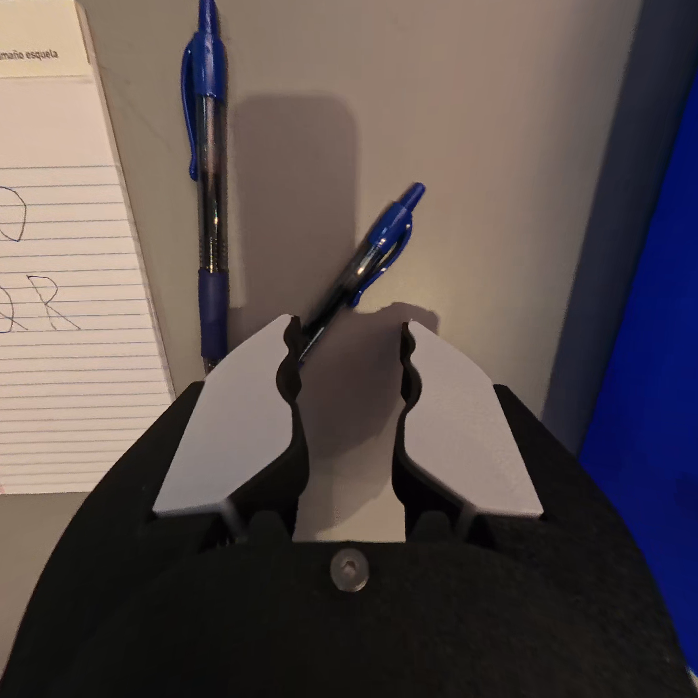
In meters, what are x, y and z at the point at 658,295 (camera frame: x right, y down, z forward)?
(0.122, -0.021, 0.124)

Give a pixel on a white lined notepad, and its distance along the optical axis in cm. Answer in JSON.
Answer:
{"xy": [54, 379], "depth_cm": 15.5}

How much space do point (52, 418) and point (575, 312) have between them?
257mm

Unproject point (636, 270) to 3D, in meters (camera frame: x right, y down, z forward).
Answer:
(0.125, -0.034, 0.138)

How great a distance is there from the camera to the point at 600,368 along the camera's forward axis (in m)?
0.152

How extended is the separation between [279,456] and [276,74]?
13.3cm

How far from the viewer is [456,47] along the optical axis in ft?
0.373

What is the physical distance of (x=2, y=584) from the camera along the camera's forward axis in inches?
7.86

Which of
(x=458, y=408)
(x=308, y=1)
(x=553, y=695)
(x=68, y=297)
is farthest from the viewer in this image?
(x=68, y=297)

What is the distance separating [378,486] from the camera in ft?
0.573

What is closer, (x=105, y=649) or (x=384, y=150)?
(x=105, y=649)

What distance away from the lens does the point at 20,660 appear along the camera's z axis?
0.043 meters

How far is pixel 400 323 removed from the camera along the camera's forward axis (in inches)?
5.75

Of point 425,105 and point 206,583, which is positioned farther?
point 425,105

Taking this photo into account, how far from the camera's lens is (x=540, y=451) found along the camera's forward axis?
72mm

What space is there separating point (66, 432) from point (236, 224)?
138mm

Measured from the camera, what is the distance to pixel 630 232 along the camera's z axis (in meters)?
0.133

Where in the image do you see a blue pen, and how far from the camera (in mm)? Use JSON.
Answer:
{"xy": [213, 173], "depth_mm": 120}

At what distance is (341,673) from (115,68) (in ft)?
0.596
